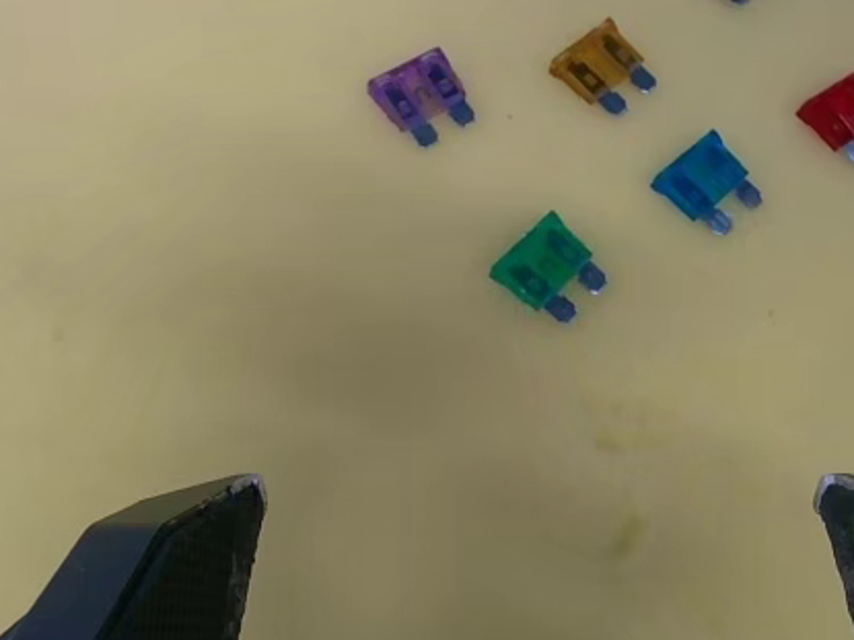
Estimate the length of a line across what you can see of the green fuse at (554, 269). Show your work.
Real size ≈ 1.8 cm
Opposite edges: (523, 301), (582, 243)
Size in pixels = √((582 − 523)² + (301 − 243)²) = 83 px
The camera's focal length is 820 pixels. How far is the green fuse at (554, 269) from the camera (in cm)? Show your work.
Distance = focal length × real size / size in pixels = 820 × 1.8 / 83 = 17.8 cm
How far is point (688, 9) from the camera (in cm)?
20.5
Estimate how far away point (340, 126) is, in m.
0.187
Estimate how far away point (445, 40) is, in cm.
19.7
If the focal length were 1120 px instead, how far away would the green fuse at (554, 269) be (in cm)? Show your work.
Distance = focal length × real size / size in pixels = 1120 × 1.8 / 83 = 24.3 cm
